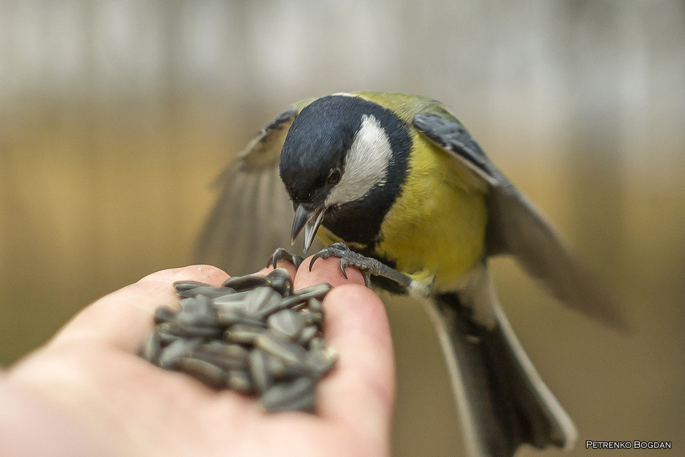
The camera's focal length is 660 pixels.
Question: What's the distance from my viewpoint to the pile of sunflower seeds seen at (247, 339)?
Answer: around 13.2 cm

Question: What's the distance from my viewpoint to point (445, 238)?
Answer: around 18.0 cm

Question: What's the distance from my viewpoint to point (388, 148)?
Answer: around 17.4 cm

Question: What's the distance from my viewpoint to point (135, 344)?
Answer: around 13.2 cm

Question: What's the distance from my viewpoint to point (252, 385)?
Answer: around 12.4 cm

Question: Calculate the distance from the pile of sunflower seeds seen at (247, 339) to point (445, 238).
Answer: around 7.0 cm

